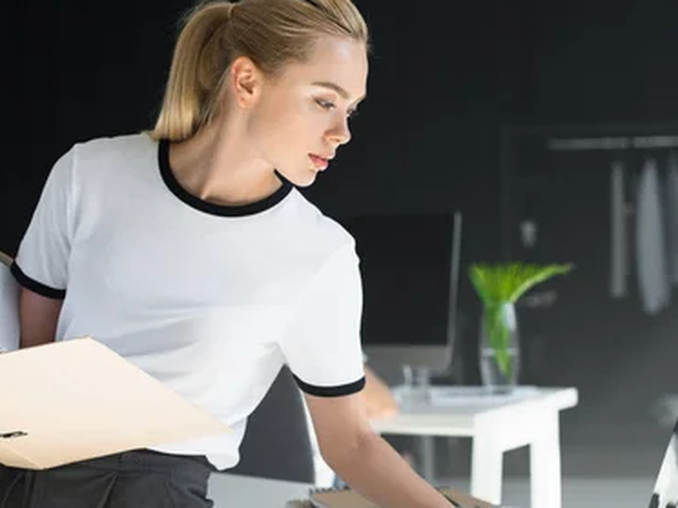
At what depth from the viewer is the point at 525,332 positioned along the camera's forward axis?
7527 mm

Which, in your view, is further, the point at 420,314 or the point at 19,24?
the point at 19,24

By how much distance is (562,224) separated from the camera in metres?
7.65

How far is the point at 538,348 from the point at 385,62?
5.96 ft

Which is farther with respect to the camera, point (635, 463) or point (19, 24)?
point (19, 24)

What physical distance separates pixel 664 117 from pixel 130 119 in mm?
2988

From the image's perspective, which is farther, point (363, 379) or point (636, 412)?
point (636, 412)

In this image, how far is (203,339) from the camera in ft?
5.58

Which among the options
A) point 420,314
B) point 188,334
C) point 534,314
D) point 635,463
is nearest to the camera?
point 188,334

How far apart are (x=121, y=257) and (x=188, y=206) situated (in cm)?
11

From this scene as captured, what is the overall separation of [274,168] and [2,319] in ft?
1.43

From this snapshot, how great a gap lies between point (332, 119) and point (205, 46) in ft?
0.80

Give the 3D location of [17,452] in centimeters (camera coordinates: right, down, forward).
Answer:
(-37, 23, 157)

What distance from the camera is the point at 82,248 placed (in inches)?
69.7

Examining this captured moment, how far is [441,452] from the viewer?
6536 mm

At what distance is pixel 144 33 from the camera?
7.65 m

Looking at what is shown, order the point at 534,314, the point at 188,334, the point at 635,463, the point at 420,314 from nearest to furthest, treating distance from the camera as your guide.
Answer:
the point at 188,334 → the point at 420,314 → the point at 635,463 → the point at 534,314

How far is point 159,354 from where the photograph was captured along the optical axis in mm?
1699

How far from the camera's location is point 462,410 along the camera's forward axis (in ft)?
10.2

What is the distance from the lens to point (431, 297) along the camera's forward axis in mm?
3304

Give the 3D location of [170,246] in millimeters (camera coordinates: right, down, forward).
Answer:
(-215, -9, 1727)

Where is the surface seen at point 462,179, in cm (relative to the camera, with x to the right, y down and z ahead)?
(68, -41, 750)

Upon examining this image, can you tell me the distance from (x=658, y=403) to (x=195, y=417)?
6206mm
